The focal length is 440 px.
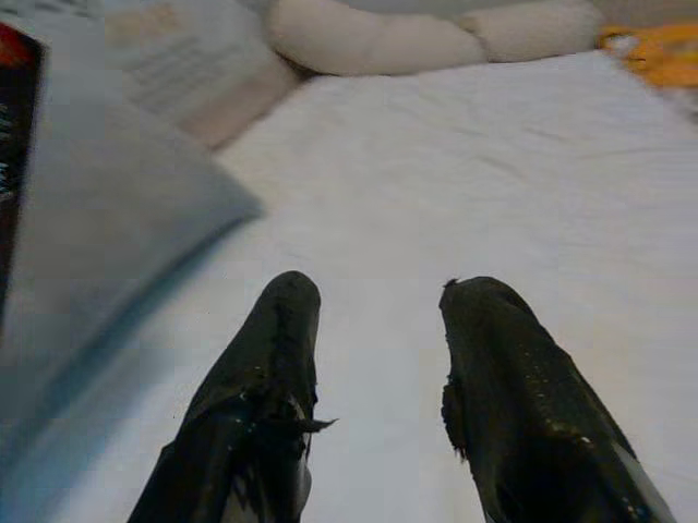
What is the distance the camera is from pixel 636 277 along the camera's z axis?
0.373 meters

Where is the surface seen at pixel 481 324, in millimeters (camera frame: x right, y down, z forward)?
(24, 11, 78)

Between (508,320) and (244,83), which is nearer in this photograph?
(508,320)

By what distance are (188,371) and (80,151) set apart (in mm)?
203

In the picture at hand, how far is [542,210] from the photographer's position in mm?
475

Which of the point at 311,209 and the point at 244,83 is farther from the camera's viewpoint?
the point at 244,83

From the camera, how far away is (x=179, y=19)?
0.730 metres

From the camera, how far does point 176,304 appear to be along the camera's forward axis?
0.401 m

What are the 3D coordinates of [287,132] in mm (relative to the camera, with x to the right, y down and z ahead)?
(-108, -229, 794)

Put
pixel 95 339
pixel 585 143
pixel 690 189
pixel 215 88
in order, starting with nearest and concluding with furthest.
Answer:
pixel 95 339 → pixel 690 189 → pixel 585 143 → pixel 215 88

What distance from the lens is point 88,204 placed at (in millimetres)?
345

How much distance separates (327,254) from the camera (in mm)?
452

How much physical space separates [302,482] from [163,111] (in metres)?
0.702

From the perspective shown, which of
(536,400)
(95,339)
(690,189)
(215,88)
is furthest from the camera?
(215,88)

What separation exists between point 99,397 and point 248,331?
0.308 metres

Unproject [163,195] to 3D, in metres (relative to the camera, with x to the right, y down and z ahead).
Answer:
(-0.167, -0.058, 0.401)

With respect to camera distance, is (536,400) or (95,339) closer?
(536,400)

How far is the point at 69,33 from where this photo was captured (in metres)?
0.543

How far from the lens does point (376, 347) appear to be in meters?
0.338

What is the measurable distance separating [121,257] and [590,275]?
389 millimetres

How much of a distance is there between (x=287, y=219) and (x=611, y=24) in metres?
0.964

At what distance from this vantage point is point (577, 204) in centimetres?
47.7

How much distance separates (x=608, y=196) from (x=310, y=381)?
0.509 m
